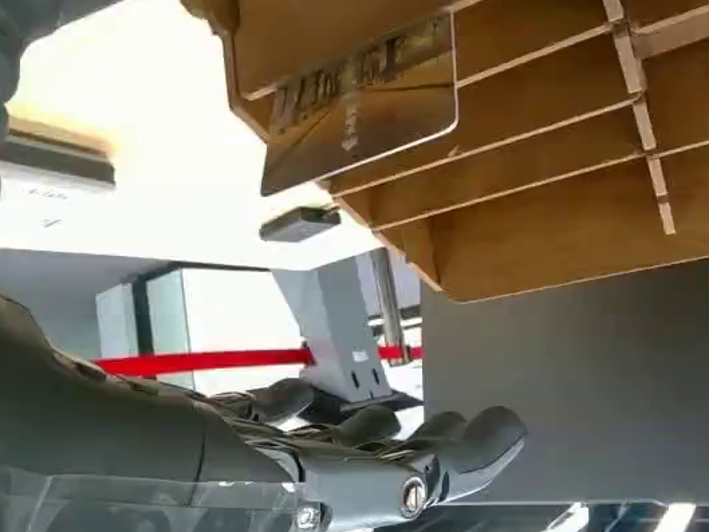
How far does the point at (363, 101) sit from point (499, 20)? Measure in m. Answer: 0.049 metres
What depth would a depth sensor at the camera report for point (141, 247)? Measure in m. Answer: About 0.598 metres.
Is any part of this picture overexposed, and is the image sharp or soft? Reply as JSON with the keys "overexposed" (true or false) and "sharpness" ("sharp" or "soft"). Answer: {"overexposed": true, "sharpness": "soft"}
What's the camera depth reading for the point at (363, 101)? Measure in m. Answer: Somewhere near 0.146 metres.
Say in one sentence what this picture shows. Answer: A dark robotic hand reaches in from the left beneath a ribbed brown object, with a bright room and a red band in the background.
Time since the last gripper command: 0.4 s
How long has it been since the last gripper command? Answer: 0.4 s
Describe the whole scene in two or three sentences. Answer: A dark grey robotic hand stretches in from the left along the lower part of the view, and a brown object with a grid of ribs fills the upper right. Behind them are a very bright white area, a grey post and a red band running across the room. A plain dark grey surface takes up much of the right side.
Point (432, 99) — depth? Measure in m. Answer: It's about 0.133 metres away.
